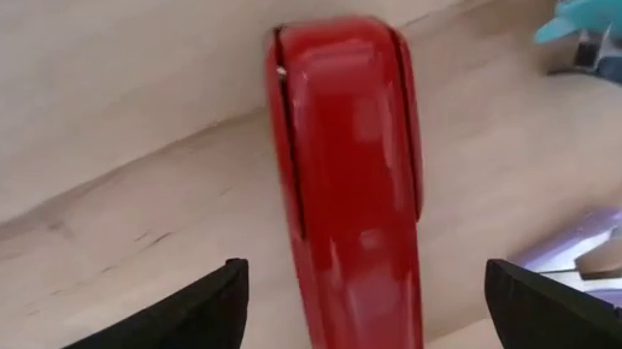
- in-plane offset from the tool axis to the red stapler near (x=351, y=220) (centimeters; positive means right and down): [-0.6, -1.8]
